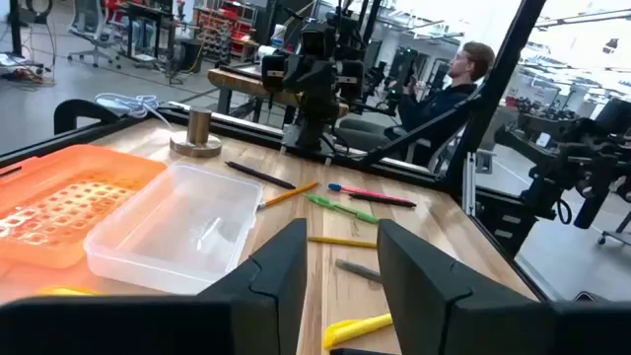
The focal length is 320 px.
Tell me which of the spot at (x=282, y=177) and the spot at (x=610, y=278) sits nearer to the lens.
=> the spot at (x=282, y=177)
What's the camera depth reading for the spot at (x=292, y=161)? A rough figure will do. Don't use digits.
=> seventy-one centimetres
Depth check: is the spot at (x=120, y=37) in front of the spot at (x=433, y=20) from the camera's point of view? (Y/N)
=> N
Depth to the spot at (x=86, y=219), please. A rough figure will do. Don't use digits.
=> thirty-five centimetres
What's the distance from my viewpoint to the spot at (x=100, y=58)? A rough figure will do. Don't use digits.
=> four hundred sixty-five centimetres
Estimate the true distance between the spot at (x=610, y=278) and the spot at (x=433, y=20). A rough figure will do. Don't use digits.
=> three hundred twelve centimetres
